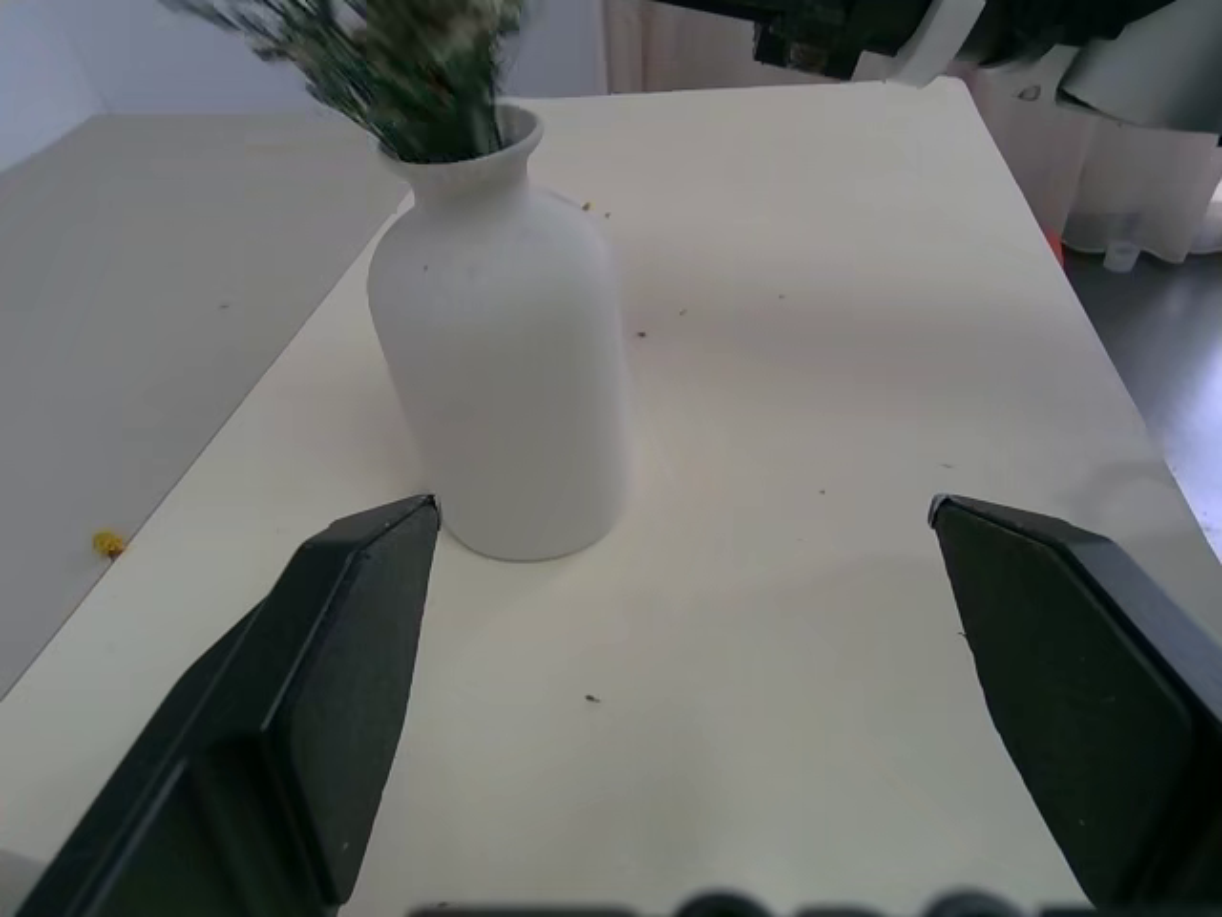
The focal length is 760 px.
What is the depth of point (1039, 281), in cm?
37.0
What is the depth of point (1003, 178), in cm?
45.3
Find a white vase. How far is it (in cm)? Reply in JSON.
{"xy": [493, 306], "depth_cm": 20.5}
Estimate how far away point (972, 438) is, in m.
0.295
